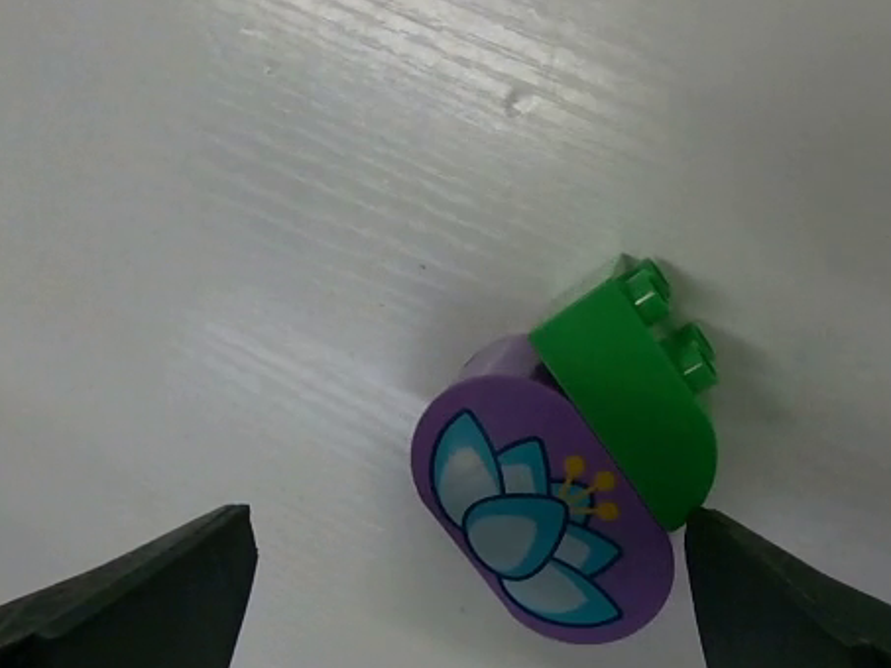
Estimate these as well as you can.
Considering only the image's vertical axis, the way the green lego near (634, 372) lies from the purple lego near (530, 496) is up.
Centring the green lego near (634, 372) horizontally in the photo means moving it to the left.
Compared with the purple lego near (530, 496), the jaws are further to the left in the image.
